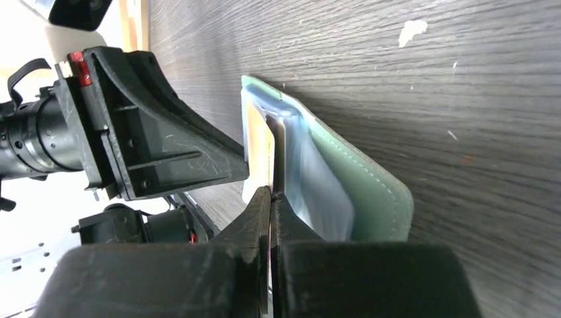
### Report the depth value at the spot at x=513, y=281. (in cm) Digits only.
8.4

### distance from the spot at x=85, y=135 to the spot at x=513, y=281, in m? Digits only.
0.218

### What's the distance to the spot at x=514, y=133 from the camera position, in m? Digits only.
0.077

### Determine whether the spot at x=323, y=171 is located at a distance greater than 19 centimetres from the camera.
no

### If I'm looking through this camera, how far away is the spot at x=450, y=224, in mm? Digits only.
97

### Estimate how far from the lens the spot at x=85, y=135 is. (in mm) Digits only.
177

